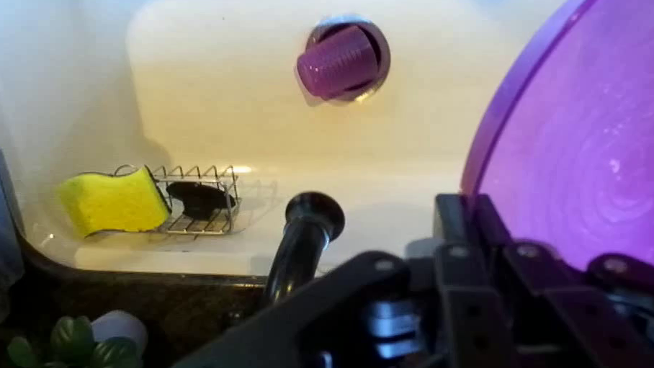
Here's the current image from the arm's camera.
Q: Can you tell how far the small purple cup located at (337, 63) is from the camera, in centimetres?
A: about 66.8cm
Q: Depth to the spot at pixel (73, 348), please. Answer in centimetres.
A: about 55.9cm
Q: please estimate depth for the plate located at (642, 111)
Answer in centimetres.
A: about 18.9cm
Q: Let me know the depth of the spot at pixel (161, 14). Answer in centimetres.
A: about 71.1cm
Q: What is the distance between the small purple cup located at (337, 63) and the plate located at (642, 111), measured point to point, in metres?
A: about 0.507m
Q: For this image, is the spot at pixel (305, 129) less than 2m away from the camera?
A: yes
